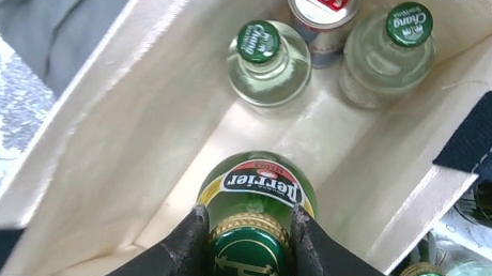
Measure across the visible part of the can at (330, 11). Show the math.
Actual size ≈ 4.5 cm
Opposite edges: (291, 11), (357, 11)
Size in pixels = 357 − 291 = 66 px
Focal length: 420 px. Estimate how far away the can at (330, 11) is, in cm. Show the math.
Depth = focal length × actual size / size in pixels = 420 × 4.5 / 66 = 28.6 cm
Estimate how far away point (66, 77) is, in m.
0.418
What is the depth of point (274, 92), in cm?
30.4
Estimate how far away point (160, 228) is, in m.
0.436
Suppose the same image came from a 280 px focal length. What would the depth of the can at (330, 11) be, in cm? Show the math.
Depth = focal length × actual size / size in pixels = 280 × 4.5 / 66 = 19.1 cm
